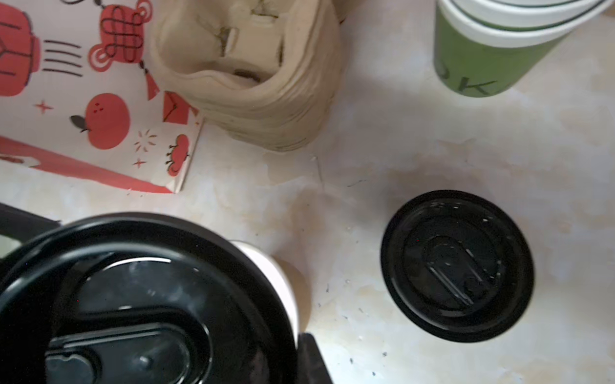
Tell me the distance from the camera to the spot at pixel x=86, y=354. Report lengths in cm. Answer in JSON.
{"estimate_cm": 10}
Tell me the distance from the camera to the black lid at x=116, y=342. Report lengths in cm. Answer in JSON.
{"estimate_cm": 10}
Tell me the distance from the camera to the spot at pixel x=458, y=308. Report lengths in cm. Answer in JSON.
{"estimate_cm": 24}
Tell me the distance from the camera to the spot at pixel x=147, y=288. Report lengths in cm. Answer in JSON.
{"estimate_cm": 10}
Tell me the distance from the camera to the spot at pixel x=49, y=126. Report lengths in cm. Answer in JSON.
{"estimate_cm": 20}
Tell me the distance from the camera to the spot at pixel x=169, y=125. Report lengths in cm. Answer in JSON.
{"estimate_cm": 29}
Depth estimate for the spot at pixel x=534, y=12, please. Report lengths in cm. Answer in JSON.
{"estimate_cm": 15}
